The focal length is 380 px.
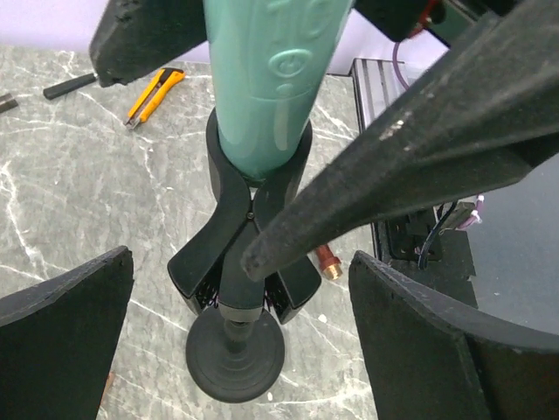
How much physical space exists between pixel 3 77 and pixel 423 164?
71.2 cm

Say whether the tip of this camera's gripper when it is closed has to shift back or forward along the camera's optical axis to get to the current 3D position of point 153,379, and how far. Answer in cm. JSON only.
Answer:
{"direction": "forward", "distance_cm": 24.3}

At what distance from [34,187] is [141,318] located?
9.35 inches

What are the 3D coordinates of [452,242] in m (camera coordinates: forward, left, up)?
(0.524, -0.233, -0.045)

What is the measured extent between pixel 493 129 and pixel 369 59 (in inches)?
27.25

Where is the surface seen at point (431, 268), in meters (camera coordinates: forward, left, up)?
(0.500, -0.197, -0.075)

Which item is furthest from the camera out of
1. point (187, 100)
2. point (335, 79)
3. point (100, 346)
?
point (335, 79)

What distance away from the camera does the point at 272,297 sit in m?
0.141

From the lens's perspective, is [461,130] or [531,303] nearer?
[461,130]

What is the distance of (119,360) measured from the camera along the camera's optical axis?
0.396 meters

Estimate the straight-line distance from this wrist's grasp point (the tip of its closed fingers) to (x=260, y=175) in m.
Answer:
0.033

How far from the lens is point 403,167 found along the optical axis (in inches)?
2.67

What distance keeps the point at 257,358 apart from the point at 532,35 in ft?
1.313

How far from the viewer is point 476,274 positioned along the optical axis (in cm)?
50.5

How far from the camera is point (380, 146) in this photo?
64 millimetres

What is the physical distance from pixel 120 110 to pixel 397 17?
542 millimetres

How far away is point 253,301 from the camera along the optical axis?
12.8cm

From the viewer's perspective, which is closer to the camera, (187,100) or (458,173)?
(458,173)

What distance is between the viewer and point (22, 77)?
574 mm

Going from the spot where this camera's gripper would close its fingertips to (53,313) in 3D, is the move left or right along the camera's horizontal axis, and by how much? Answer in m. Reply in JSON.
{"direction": "left", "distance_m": 0.039}

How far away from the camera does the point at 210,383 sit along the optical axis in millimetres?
387

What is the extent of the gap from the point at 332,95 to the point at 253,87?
56.4cm

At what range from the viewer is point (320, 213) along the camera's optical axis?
0.075 meters

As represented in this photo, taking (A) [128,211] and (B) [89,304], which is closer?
(B) [89,304]

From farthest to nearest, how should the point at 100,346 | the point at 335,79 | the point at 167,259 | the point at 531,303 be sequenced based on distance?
1. the point at 335,79
2. the point at 531,303
3. the point at 167,259
4. the point at 100,346

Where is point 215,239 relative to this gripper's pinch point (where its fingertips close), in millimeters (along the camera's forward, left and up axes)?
(-14, 8, 8)

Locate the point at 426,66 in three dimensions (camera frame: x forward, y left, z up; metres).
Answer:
(0.711, -0.270, 0.263)
